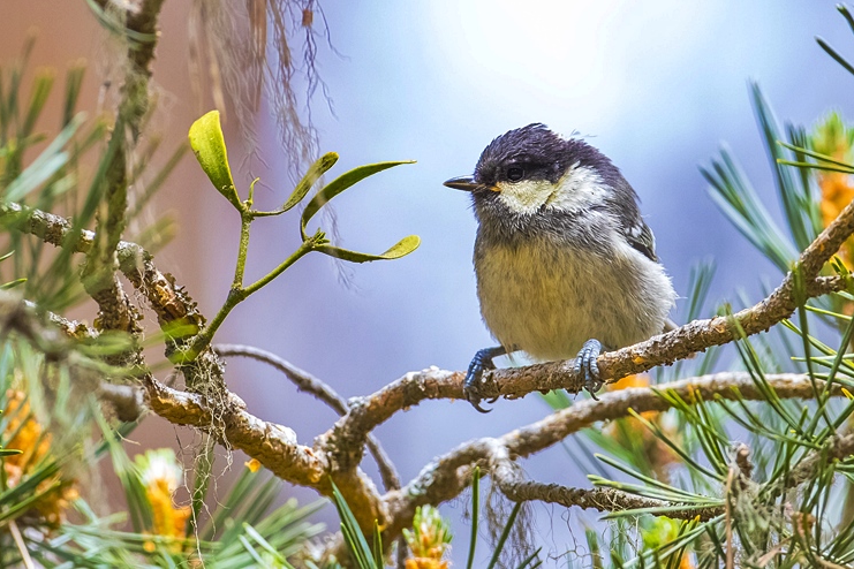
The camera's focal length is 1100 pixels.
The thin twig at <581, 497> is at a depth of 0.256 meters.
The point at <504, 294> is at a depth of 0.356 meters.
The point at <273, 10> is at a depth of 0.222 meters.
